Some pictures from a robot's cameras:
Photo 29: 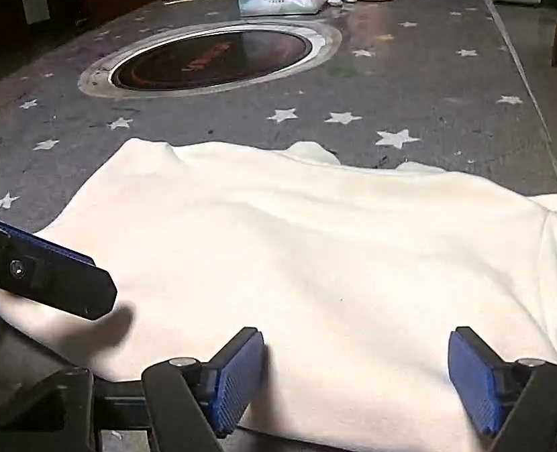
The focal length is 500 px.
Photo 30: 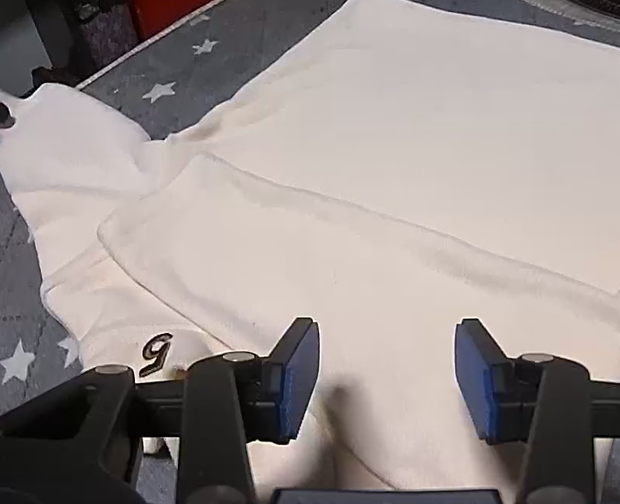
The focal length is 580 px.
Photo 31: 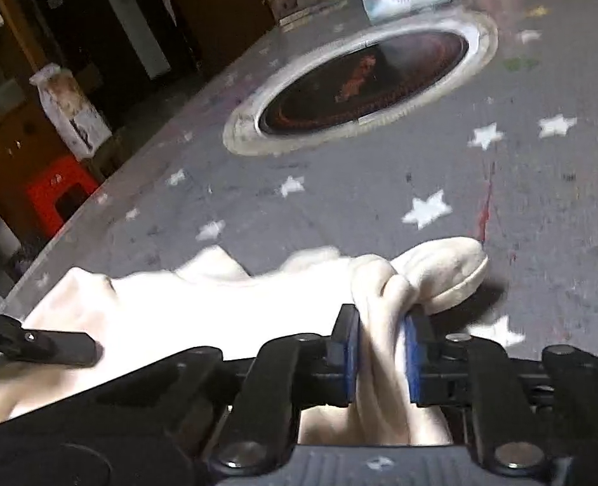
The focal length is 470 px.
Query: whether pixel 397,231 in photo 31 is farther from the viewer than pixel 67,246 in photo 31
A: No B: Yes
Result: A
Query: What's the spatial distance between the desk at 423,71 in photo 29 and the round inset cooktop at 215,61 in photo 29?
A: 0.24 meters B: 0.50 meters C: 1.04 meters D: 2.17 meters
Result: A
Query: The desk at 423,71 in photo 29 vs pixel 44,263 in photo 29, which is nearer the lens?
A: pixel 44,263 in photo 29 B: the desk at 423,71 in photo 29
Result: A
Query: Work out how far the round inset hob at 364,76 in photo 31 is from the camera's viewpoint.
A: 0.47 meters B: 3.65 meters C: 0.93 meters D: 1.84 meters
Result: A
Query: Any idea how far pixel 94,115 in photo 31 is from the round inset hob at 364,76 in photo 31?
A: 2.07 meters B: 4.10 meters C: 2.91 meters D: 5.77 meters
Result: A
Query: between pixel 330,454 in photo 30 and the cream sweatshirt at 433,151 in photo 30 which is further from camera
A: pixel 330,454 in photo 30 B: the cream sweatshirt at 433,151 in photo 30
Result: B
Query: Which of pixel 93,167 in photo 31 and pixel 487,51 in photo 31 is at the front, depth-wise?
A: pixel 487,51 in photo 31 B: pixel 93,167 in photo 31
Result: A
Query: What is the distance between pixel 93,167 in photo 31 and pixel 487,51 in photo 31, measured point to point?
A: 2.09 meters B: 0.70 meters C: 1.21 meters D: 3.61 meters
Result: A
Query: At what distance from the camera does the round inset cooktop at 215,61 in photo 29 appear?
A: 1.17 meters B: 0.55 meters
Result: B
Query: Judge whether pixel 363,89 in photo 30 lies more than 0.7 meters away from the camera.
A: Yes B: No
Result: B
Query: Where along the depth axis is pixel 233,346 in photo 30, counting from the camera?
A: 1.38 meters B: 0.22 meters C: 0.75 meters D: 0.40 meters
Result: B
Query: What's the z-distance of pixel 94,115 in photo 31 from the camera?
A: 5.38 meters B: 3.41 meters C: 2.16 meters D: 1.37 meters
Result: C
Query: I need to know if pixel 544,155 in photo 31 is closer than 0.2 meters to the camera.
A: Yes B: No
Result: B
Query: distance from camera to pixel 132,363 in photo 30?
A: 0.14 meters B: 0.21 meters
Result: B
